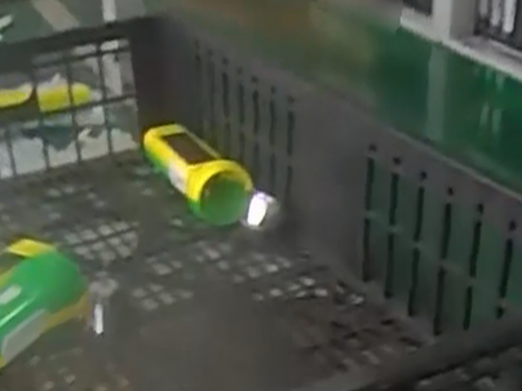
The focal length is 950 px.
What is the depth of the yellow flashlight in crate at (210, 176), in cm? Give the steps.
Edges: (155, 126), (256, 229)
Actual span ≈ 12.3 cm
Span in pixels = √((256 − 155)² + (229 − 126)²) = 144 px
Distance = focal length × actual span / span in pixels = 950 × 12.3 / 144 = 81.1 cm
